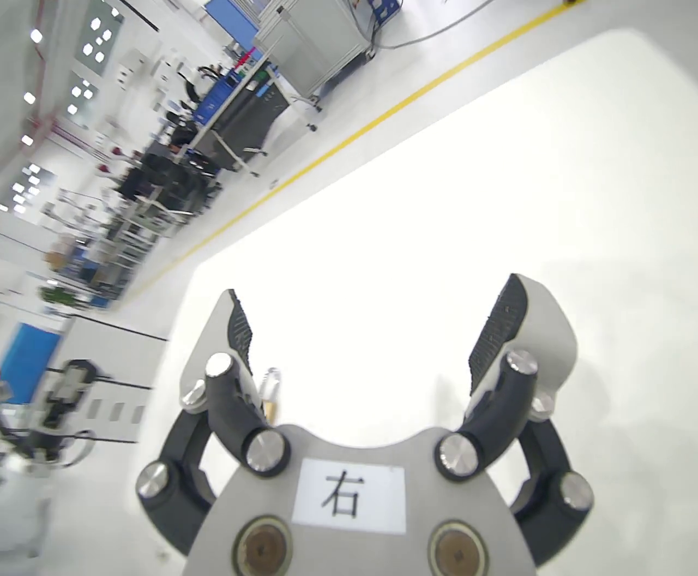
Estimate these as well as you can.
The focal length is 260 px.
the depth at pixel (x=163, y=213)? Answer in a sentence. Relative to the camera, pixel (x=163, y=213) sits at a depth of 4.36 meters.
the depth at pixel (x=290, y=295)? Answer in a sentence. Relative to the camera, pixel (x=290, y=295) sits at a depth of 0.41 meters.
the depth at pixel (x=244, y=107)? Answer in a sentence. Relative to the camera, pixel (x=244, y=107) sits at a depth of 2.75 meters.
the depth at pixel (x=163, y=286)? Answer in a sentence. Relative to the camera, pixel (x=163, y=286) sits at a depth of 3.81 meters.
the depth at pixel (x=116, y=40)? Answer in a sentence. Relative to the camera, pixel (x=116, y=40) sits at a depth of 4.27 meters.
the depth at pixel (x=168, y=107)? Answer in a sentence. Relative to the camera, pixel (x=168, y=107) sits at a depth of 3.79 meters.
